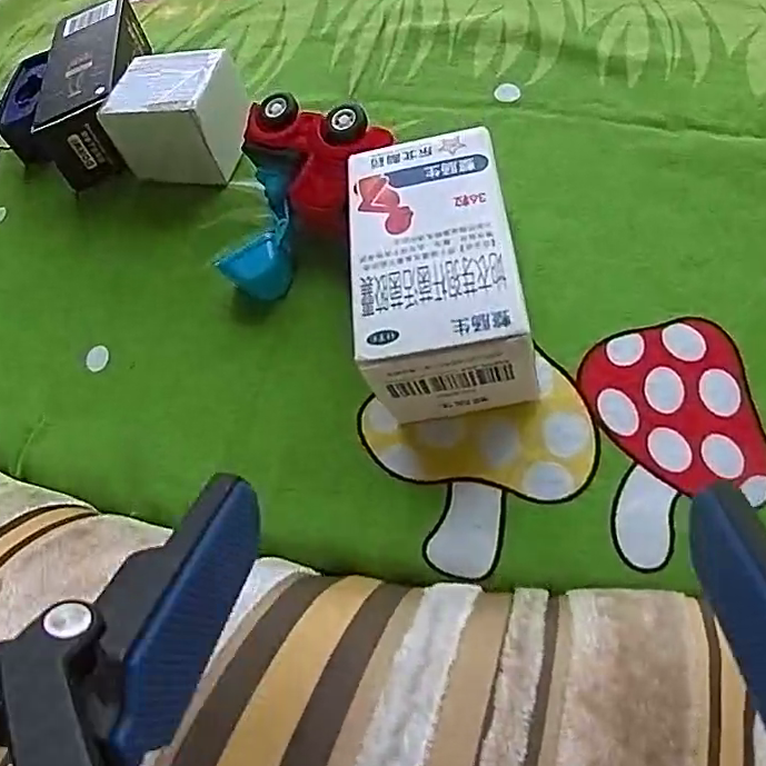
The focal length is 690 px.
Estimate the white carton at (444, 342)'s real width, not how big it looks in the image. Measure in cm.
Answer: 4 cm
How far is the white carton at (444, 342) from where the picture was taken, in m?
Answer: 0.15 m
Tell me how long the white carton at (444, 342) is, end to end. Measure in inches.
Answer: 3 in
